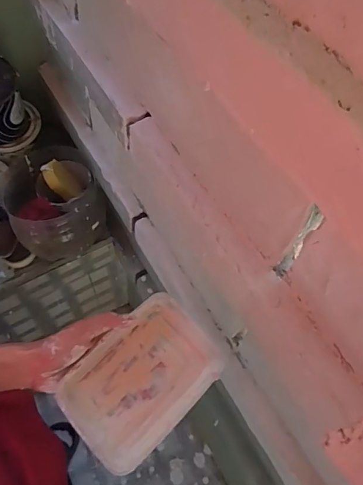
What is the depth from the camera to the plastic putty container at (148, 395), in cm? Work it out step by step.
Edge pixels: (197, 326), (82, 441)
True size parallel to the image plane ≈ 18.0 cm
Size in pixels = √((197 - 82)² + (441 - 326)²) = 163 px
Focal length ≈ 410 px
Depth = focal length × true size / size in pixels = 410 × 18.0 / 163 = 45.3 cm
